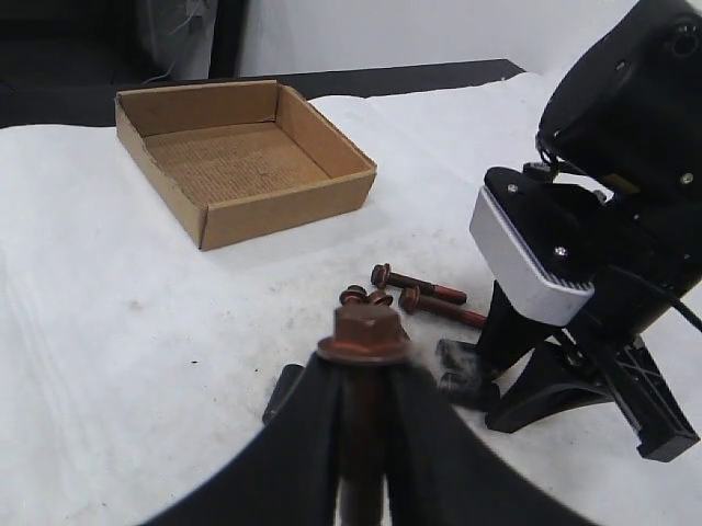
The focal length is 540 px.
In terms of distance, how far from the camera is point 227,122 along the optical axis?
0.508m

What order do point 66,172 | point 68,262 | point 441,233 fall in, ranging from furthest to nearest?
point 441,233
point 66,172
point 68,262

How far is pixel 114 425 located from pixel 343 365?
0.708ft

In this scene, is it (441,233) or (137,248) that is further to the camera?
(441,233)

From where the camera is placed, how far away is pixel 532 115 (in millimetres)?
738

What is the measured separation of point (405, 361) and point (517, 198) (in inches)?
6.07

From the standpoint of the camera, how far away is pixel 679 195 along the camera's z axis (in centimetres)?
22.9

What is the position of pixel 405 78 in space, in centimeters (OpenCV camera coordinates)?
(7.1, -21.6, 72.6)

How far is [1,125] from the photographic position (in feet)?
1.401

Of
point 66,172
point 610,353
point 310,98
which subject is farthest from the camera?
point 310,98

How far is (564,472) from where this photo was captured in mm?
321

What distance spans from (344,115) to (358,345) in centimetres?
51.0

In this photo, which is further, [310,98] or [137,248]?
[310,98]

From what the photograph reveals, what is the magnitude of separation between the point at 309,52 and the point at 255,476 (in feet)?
4.325

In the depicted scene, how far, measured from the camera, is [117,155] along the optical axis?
17.14 inches

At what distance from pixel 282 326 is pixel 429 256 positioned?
5.91 inches

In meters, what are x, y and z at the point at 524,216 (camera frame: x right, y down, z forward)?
(0.074, -0.010, 0.233)

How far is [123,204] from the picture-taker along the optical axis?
1.292 feet

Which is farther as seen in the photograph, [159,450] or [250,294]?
[250,294]

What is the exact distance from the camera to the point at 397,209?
482mm

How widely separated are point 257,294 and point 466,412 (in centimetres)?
15.4

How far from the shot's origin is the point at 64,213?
372mm

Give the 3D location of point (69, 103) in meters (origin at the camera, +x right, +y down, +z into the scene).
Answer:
(-0.244, -0.118, 0.473)
